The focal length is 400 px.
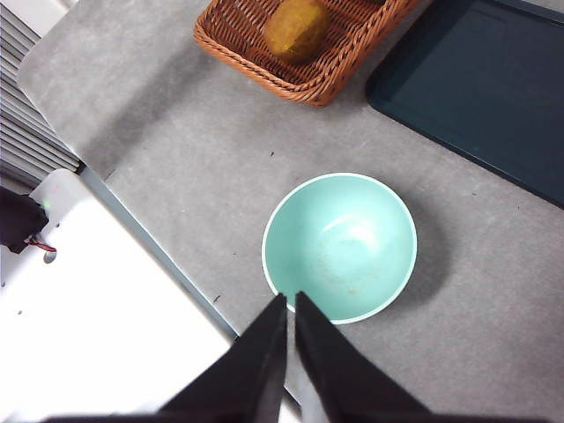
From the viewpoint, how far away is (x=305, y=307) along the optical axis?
10.8cm

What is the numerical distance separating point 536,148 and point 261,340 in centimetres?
32.8

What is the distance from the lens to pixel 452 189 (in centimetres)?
34.3

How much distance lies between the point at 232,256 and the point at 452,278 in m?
0.199

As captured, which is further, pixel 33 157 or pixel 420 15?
pixel 33 157

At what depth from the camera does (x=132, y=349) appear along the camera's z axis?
384 millimetres

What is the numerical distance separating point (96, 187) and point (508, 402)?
473mm

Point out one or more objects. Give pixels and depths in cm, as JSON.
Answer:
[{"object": "tray", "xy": [494, 84], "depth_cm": 36.1}, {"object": "kiwi", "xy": [297, 26], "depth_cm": 39.8}]

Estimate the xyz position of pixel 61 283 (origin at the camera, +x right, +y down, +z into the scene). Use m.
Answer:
(-0.252, 0.081, 0.441)

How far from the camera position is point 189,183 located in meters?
0.438

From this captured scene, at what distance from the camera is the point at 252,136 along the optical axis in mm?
434

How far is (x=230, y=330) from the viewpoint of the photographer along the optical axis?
366 millimetres

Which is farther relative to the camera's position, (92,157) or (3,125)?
(3,125)

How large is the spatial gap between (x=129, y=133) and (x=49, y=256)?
0.171 m

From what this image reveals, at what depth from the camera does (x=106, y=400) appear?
373 mm

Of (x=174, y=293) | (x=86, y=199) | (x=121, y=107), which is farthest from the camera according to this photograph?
(x=121, y=107)

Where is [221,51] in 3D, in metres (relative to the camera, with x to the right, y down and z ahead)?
(-0.069, -0.163, 0.408)

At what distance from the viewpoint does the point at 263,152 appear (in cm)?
42.1
